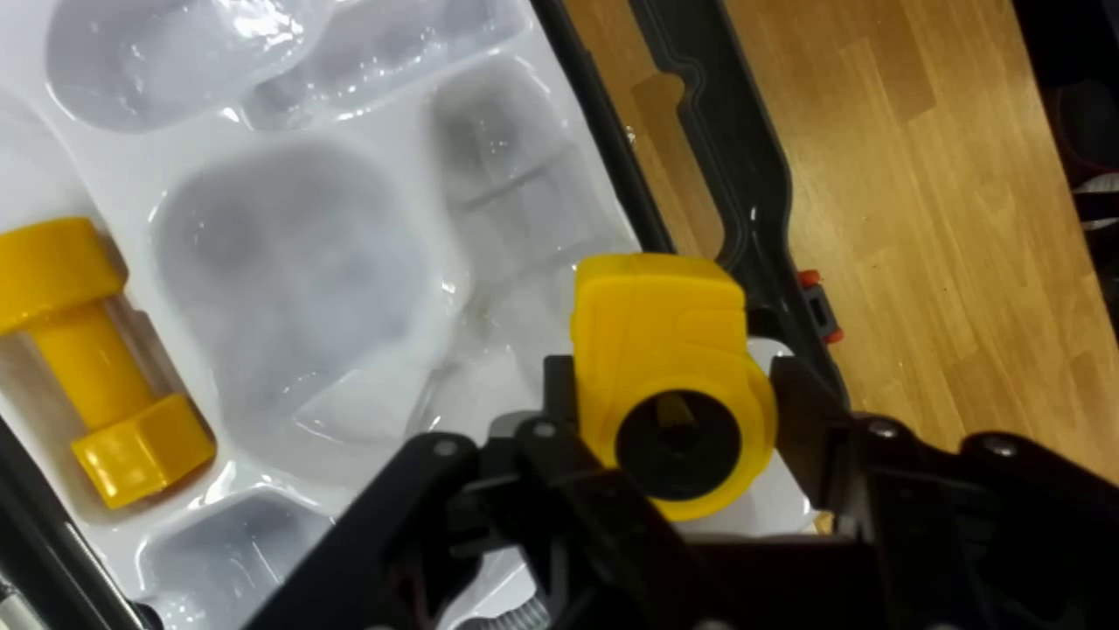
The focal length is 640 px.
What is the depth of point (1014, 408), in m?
0.405
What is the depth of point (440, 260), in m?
0.170
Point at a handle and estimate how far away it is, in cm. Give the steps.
Location: (752, 166)
Endpoints: (717, 209), (791, 183)
Size in the image = sqrt((791 - 717)^2 + (209 - 183)^2) = 78 px
True size ≈ 2.3 cm
Depth = focal length * true size / size in the image = 640 * 2.3 / 78 = 18.9 cm
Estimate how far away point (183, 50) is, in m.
0.168
